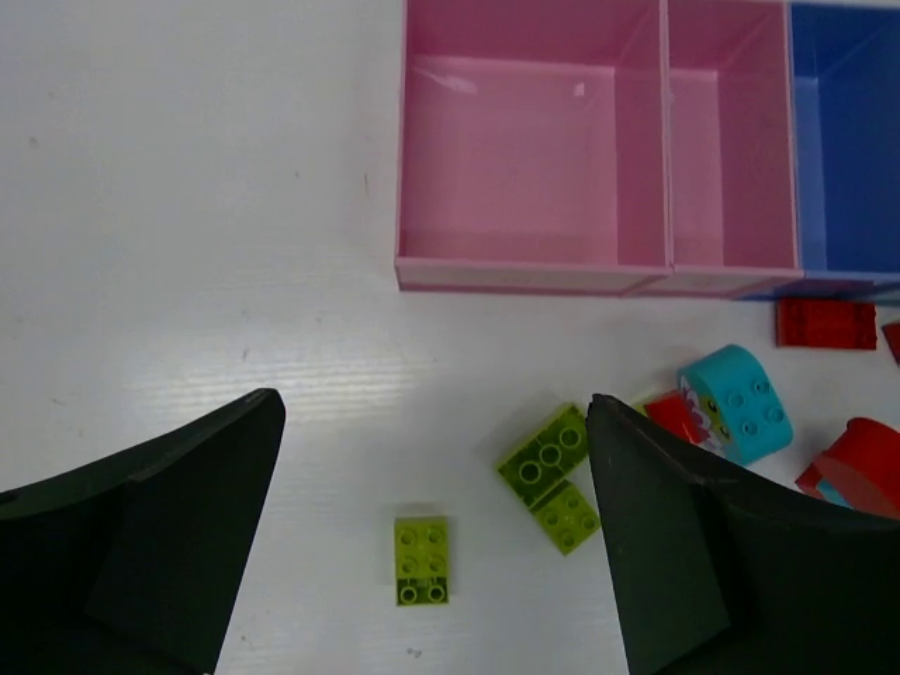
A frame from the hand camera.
Operator: From the viewpoint of someone looking back toward the camera, is the lime green plastic brick @ <419, 537> left of the small lime brick @ <567, 516>?
Robot: no
Operator: In a mirrored copy of this image, which would be further right, the lime green plastic brick @ <419, 537> or the small lime brick @ <567, 516>?
Robot: the lime green plastic brick
